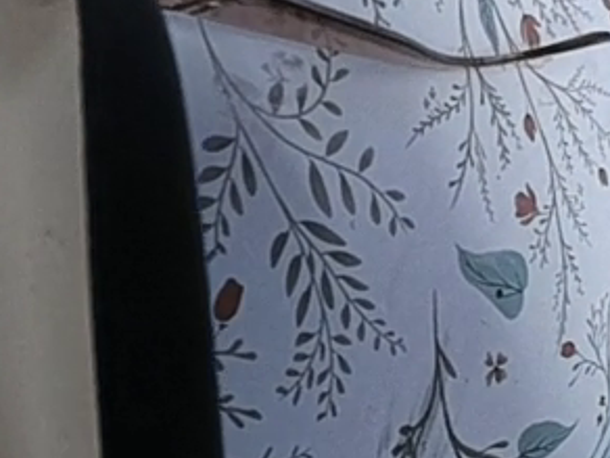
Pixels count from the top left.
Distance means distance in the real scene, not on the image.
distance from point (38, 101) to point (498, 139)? 14.6 cm
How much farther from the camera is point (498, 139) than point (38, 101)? 11.0 cm
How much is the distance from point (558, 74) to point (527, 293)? 7.3 cm
